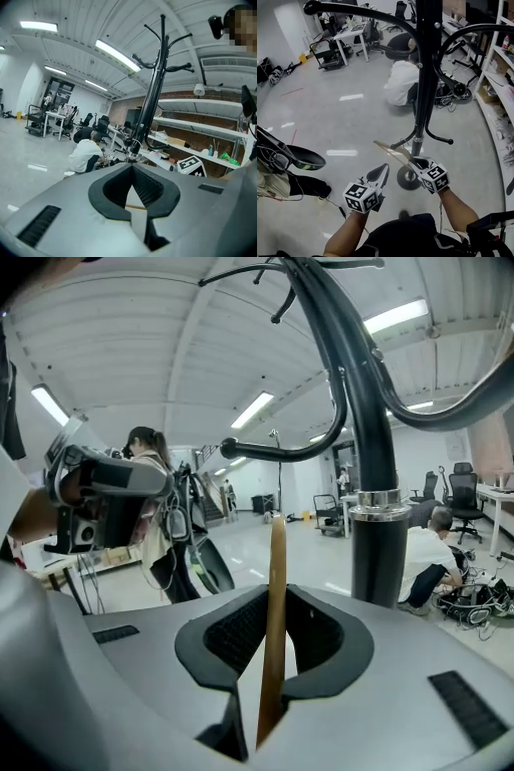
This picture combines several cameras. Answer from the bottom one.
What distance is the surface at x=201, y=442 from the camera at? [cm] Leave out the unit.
385.5
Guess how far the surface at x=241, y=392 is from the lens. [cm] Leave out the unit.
227.0
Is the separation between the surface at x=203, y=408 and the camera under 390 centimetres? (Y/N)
Y
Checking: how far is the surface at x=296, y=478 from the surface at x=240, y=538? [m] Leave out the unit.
2.379
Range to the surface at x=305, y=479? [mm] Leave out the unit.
4408
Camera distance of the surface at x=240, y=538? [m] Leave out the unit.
3.694
